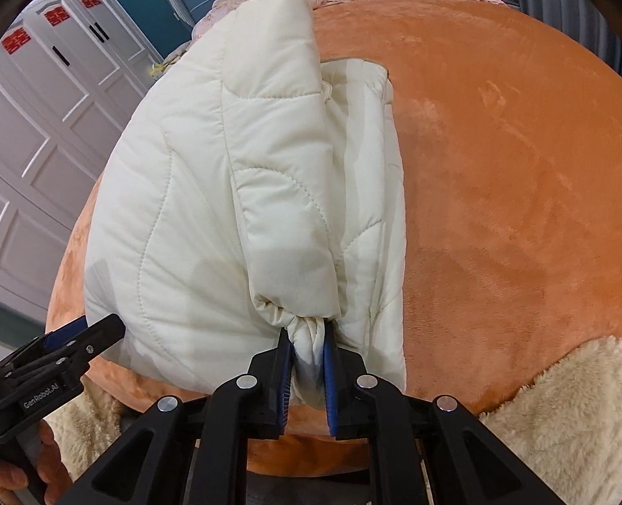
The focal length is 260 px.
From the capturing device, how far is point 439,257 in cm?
15.2

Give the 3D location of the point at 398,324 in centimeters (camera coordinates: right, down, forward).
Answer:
(4.0, 3.2, 11.1)

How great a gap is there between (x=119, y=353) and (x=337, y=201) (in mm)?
181

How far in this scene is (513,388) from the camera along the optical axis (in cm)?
10.2

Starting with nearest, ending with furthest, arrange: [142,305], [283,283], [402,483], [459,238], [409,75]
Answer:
1. [402,483]
2. [283,283]
3. [142,305]
4. [459,238]
5. [409,75]

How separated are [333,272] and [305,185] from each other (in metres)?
0.036

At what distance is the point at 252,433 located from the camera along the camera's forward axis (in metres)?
0.060

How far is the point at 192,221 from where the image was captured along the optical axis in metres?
0.115

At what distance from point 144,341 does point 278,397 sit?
0.338 ft

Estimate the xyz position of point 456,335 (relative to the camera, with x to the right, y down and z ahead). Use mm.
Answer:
(84, 47, 128)

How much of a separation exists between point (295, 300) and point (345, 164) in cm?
6.8

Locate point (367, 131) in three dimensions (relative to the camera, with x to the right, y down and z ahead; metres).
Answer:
(0.029, -0.062, 0.122)

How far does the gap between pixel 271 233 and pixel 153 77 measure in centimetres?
226.1

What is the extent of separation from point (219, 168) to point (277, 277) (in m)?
0.058

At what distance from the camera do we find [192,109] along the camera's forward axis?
0.116 m

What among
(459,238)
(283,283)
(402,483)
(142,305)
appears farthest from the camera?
(459,238)

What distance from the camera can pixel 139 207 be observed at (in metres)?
0.120

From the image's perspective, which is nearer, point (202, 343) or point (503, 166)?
point (202, 343)

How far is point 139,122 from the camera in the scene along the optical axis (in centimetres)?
13.7

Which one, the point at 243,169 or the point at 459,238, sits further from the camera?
the point at 459,238

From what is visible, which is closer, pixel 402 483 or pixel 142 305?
pixel 402 483

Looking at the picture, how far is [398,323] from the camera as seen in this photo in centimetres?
11.2

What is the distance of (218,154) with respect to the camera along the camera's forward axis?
111 mm
